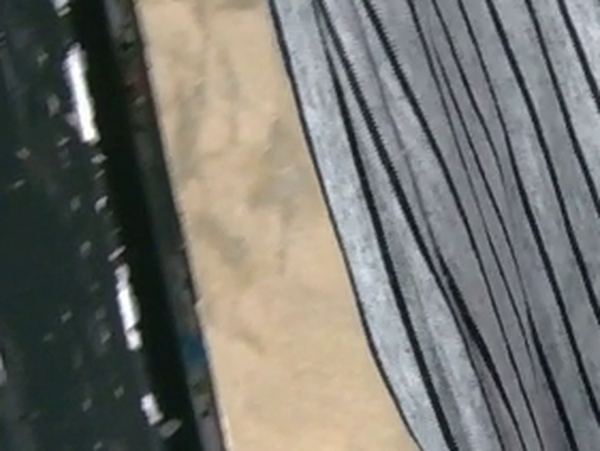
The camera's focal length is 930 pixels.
In the depth comparison of the point at x=30, y=266 and the point at x=250, y=37, the closer one is the point at x=250, y=37.
The point at x=75, y=86 lies at roughly 215 millimetres from the camera.
From the look of it, the point at x=291, y=340 is 200 millimetres from the camera.
The camera sees the point at x=321, y=78 at a depth of 180 millimetres.
The depth at the point at x=556, y=372 is 163 millimetres.
